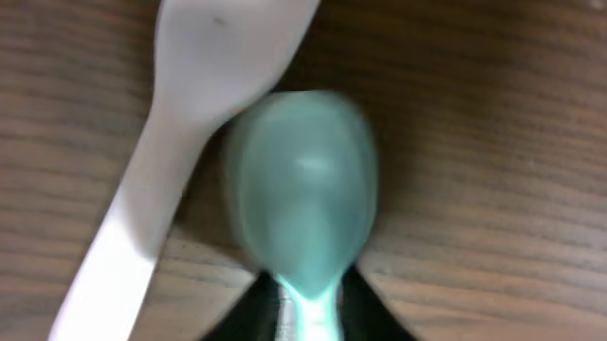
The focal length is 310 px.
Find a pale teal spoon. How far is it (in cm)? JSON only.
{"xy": [302, 165], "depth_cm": 7.2}
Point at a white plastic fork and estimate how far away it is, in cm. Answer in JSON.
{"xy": [229, 41], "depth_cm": 6.0}
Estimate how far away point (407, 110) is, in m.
0.073
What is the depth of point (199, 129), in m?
0.069
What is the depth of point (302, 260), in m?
0.081
